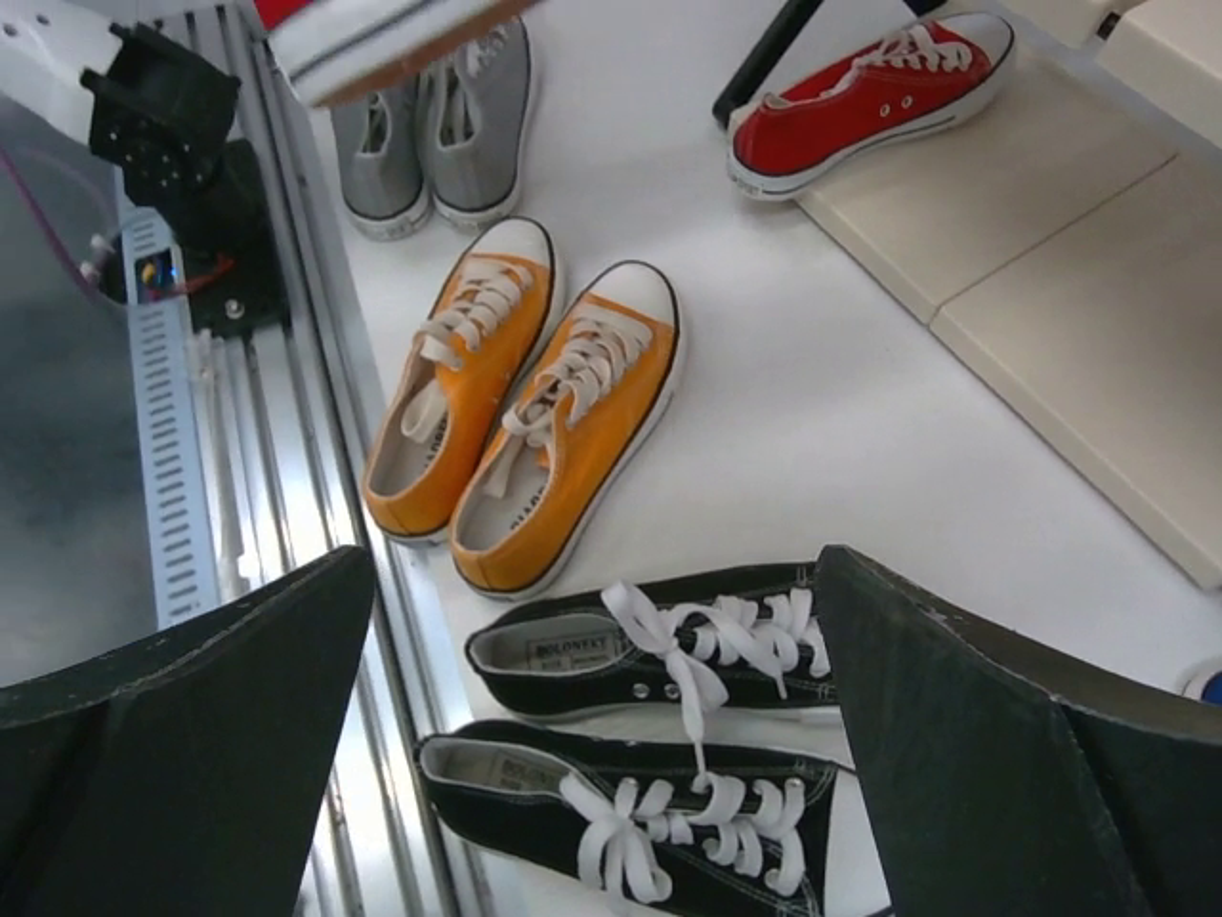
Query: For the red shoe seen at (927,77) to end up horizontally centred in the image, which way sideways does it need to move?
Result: left
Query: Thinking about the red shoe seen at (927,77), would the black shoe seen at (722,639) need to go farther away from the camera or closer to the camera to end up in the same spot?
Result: farther
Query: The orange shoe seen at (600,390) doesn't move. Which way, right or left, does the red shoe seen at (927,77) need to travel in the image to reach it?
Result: left
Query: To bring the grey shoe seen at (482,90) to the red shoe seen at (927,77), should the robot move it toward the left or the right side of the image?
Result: right
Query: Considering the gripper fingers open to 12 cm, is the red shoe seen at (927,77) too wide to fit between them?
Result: No
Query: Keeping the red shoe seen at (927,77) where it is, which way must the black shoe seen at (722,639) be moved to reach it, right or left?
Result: right
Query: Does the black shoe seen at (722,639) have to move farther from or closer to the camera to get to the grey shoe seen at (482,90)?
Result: farther
